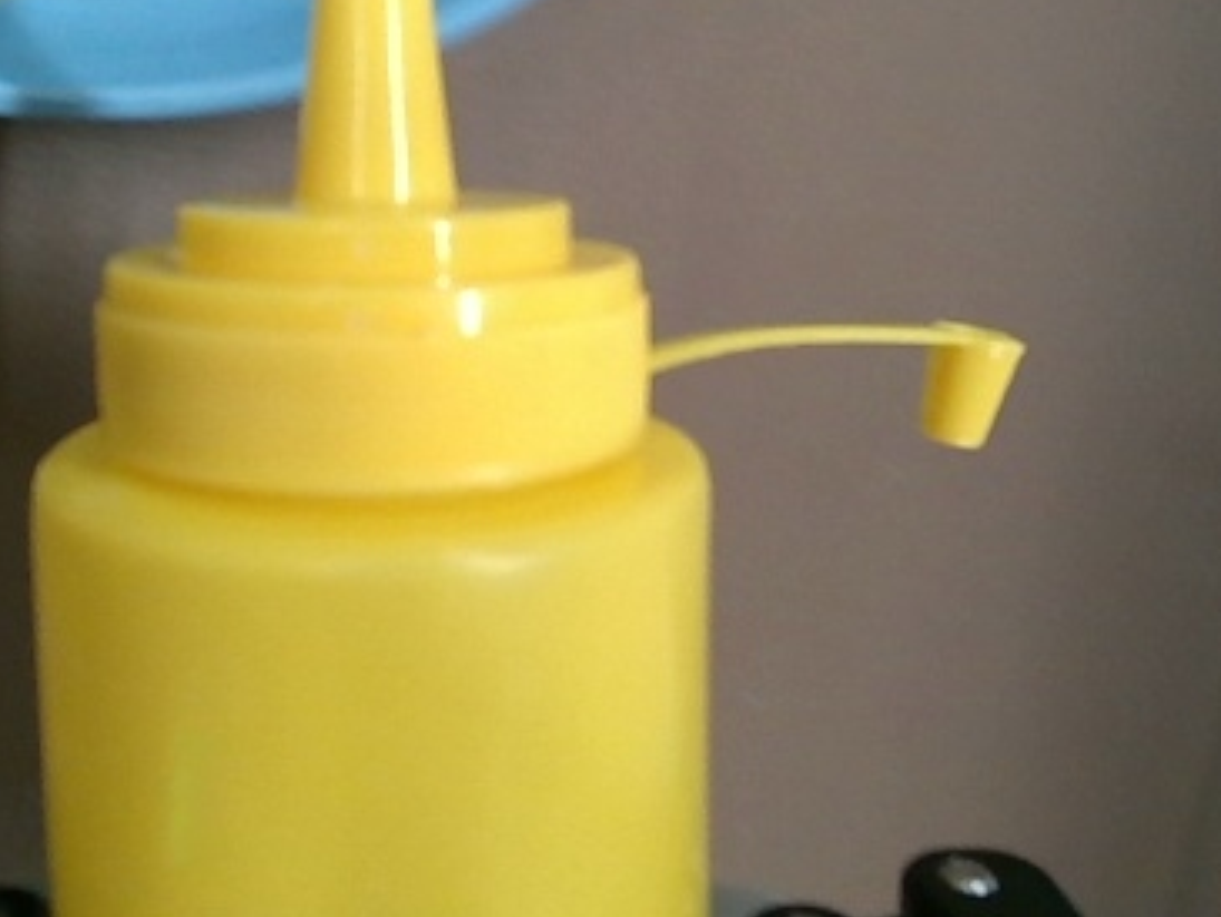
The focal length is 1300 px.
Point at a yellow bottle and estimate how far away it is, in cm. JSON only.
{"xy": [372, 530], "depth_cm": 8.1}
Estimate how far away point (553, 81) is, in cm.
20.0
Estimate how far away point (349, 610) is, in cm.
7.8
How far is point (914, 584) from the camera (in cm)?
26.9
